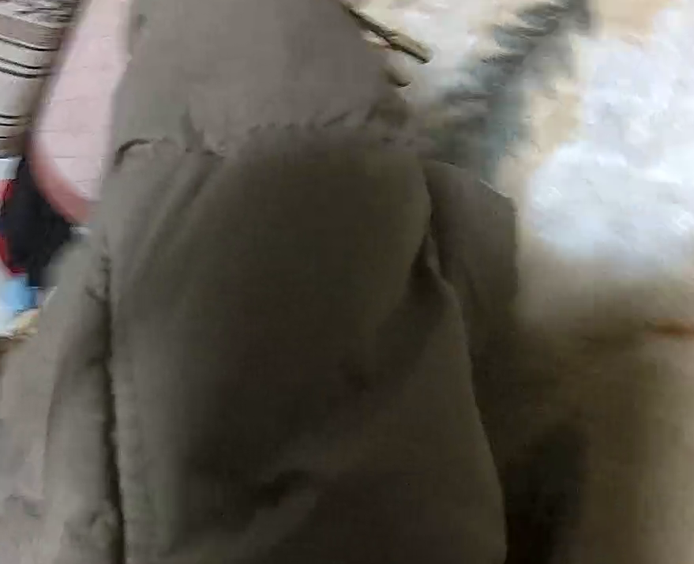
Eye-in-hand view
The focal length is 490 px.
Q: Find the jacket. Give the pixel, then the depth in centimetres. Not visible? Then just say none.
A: (269, 377), 6 centimeters
